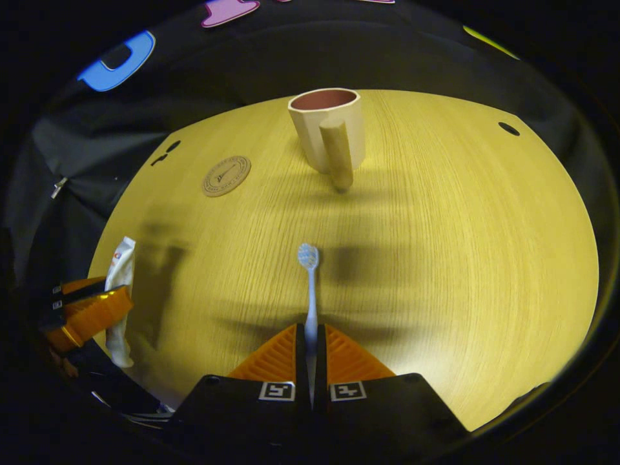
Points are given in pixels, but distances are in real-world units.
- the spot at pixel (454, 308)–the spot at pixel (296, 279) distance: 151 mm
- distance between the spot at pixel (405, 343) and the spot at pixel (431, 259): 88 mm
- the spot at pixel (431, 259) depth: 166 mm
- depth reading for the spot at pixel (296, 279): 191 mm
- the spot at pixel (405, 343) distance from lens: 136 mm
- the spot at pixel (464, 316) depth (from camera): 131 mm
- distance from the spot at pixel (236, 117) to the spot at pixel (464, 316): 605 mm
